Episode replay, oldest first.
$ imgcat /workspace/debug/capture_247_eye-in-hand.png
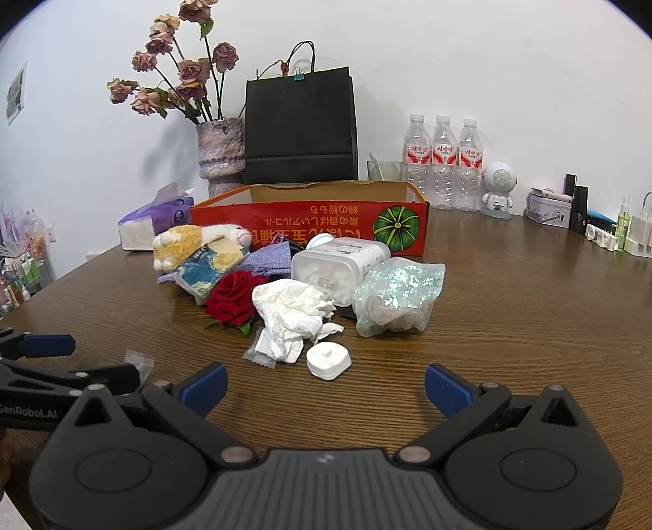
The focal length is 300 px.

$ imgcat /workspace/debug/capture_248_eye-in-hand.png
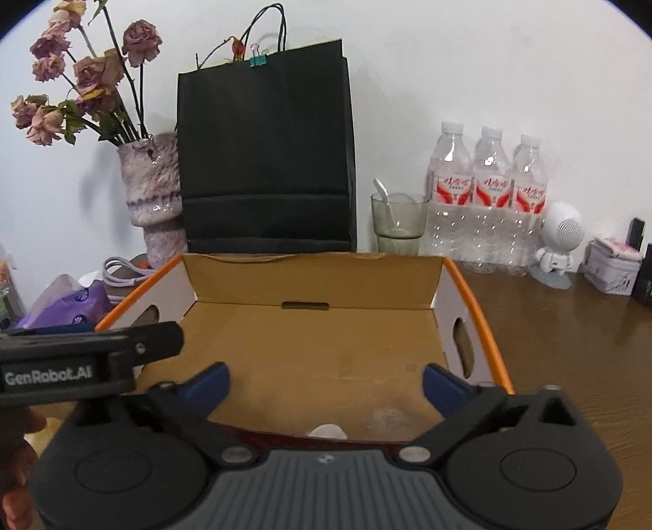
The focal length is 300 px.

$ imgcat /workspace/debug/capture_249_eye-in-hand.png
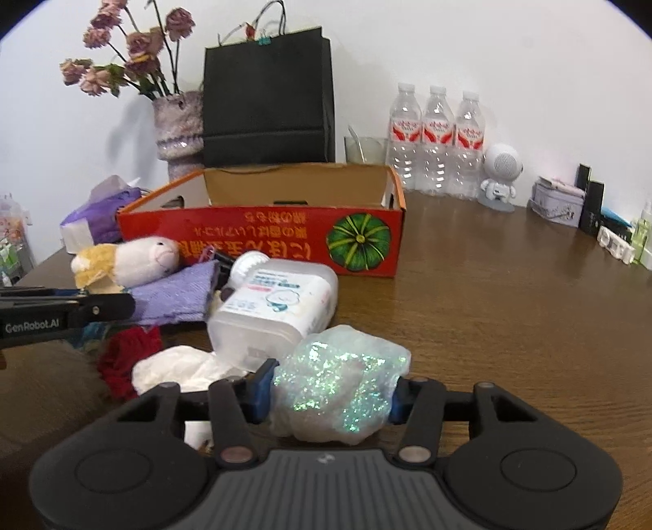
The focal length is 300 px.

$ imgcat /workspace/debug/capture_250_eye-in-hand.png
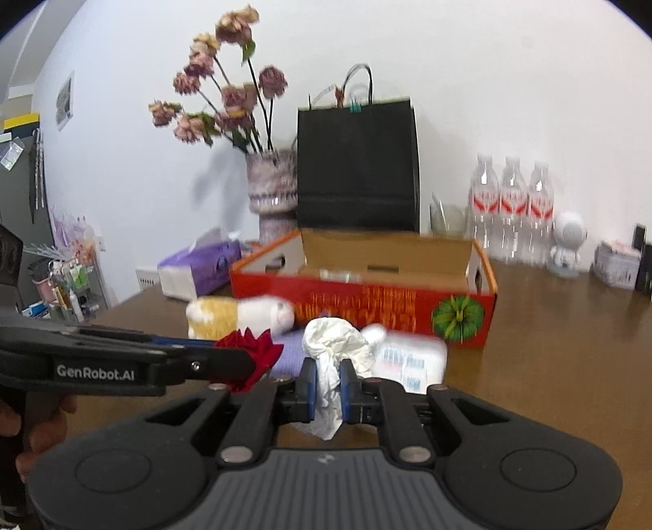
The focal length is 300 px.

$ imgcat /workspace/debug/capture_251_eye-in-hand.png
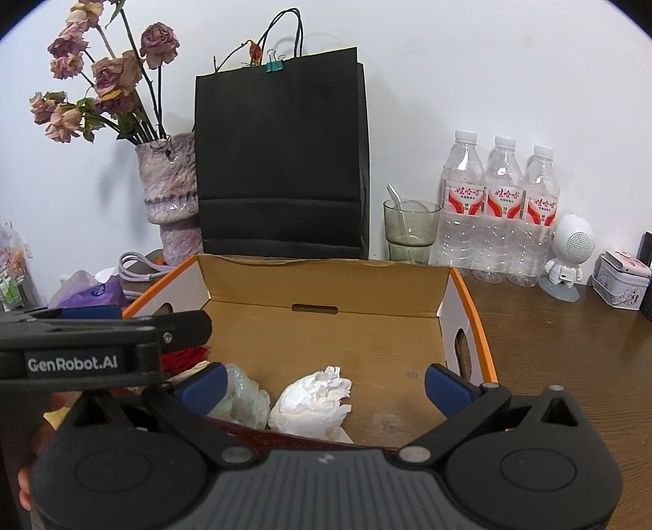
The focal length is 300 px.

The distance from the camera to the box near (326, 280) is 35.5 cm.
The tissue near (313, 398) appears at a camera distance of 21.9 cm.
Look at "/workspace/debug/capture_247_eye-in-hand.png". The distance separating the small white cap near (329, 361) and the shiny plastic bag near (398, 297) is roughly 6.1 cm.
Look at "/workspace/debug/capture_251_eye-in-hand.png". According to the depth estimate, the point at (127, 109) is 31.6 cm from the camera.
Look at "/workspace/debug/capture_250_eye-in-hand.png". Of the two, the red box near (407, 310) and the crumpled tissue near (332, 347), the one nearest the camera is the crumpled tissue.
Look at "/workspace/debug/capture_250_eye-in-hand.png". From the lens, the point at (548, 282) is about 46.2 cm away.
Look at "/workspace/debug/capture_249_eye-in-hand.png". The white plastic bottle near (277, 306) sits 18.4 cm from the camera.
